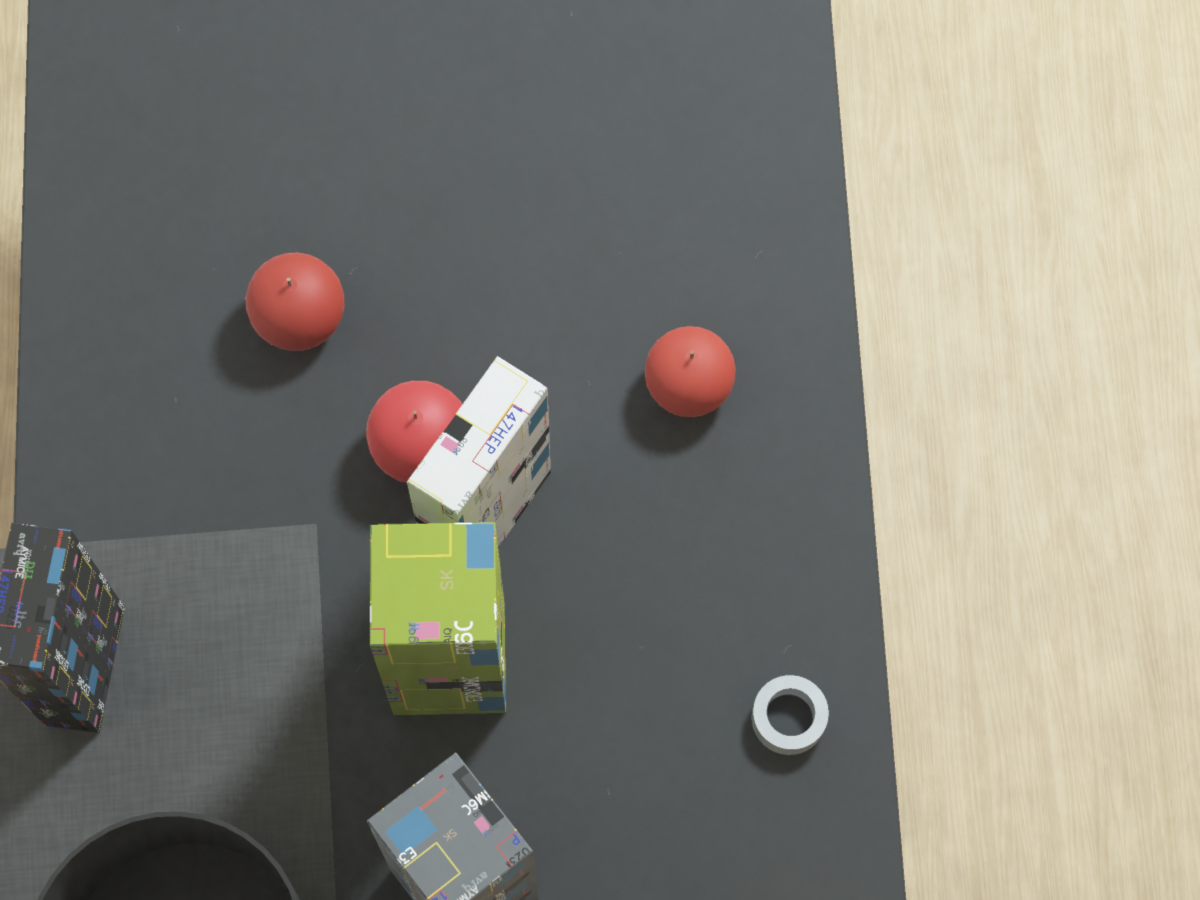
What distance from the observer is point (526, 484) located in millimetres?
1643

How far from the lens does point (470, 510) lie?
1.53 m

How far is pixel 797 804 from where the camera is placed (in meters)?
1.63

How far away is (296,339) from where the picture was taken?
168.1cm

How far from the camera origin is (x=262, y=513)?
1.69m

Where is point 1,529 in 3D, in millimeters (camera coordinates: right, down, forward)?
(-554, 74, 2304)

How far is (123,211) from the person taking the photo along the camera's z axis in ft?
5.75

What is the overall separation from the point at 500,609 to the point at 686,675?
0.522ft

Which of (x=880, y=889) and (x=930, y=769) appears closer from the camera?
(x=880, y=889)

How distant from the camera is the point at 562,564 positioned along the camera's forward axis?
167.6cm

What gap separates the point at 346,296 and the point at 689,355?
251mm

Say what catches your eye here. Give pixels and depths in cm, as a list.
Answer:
- box (487, 455): 151.6 cm

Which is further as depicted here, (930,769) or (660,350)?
(930,769)

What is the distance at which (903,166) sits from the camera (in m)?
2.42

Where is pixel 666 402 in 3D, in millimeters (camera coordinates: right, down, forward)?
(45, -32, 1675)

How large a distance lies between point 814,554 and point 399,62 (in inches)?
18.39
